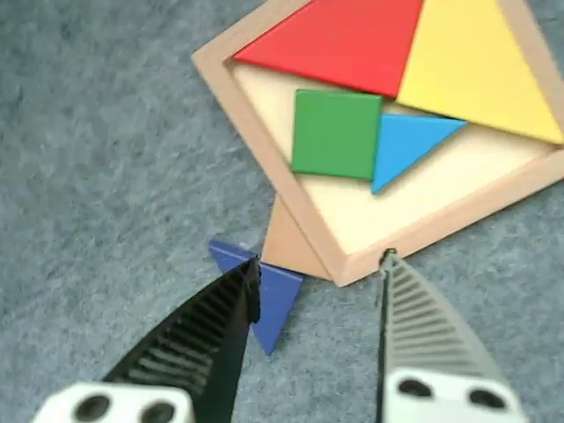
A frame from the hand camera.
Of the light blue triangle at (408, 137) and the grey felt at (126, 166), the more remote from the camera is the grey felt.
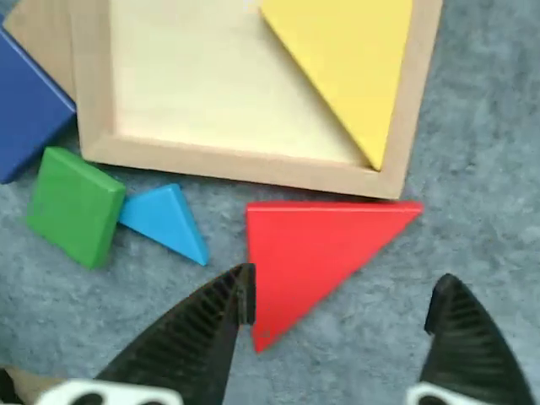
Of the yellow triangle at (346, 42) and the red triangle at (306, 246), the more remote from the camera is the red triangle.
